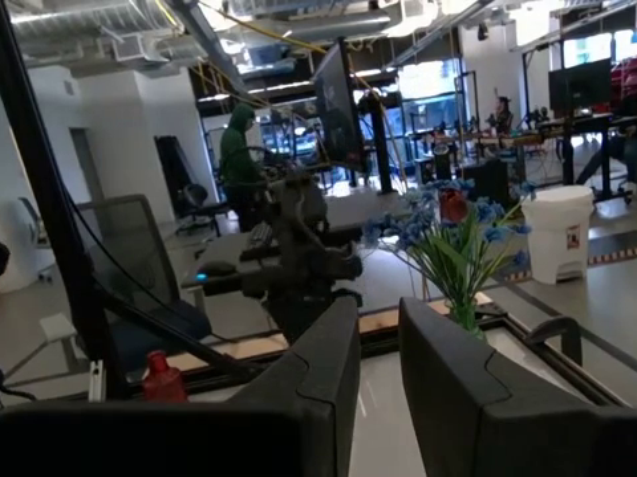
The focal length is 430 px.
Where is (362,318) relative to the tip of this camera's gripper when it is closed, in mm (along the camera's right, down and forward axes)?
(83, 159, 834)

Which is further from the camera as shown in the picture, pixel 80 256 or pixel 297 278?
pixel 80 256

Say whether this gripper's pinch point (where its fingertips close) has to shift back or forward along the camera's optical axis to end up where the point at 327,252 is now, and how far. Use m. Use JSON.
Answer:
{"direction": "forward", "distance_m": 0.470}

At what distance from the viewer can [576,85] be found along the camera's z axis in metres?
4.405

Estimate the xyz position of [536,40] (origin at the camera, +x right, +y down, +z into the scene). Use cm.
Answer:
(299.6, -272.2, 565.4)

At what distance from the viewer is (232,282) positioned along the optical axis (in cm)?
128.2

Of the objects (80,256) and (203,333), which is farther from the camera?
(203,333)

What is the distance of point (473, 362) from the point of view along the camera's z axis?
68mm

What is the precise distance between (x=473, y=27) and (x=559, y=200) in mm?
3993

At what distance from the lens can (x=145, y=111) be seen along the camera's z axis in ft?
18.575

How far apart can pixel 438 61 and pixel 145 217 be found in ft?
16.573

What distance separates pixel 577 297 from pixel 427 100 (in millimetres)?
3877

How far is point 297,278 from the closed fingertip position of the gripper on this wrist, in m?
0.461

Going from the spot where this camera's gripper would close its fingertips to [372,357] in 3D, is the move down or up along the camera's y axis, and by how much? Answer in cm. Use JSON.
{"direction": "down", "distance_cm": 20.5}

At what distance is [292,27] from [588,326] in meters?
4.913

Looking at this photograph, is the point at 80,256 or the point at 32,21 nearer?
the point at 80,256

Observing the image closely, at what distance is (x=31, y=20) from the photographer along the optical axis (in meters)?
4.103

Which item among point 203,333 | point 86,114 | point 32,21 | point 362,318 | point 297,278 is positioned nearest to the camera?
point 297,278

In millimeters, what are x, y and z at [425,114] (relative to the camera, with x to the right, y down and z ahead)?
(1487, -1720, 5842)

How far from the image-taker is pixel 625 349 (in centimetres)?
209.8

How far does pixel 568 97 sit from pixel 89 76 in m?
5.727

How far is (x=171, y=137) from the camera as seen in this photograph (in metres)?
5.698

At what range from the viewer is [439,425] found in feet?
0.237

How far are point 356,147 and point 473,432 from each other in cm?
122.8

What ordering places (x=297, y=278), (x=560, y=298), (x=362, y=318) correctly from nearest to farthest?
(x=297, y=278)
(x=362, y=318)
(x=560, y=298)

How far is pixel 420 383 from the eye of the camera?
8.2 cm

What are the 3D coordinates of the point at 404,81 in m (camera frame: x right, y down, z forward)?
(1.202, -2.198, 5.899)
